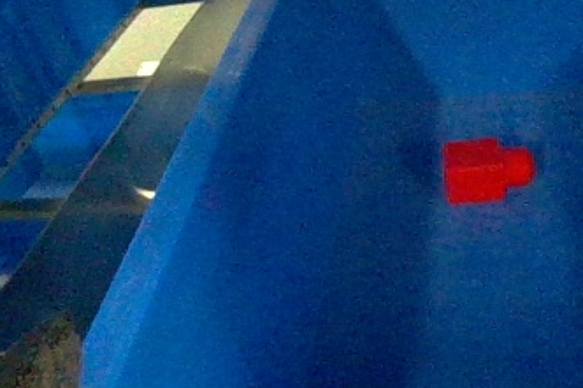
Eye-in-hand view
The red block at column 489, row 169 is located 37.4 centimetres from the end effector's fingertips.
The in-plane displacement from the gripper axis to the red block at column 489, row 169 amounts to 10.2 centimetres to the right and 15.3 centimetres down.
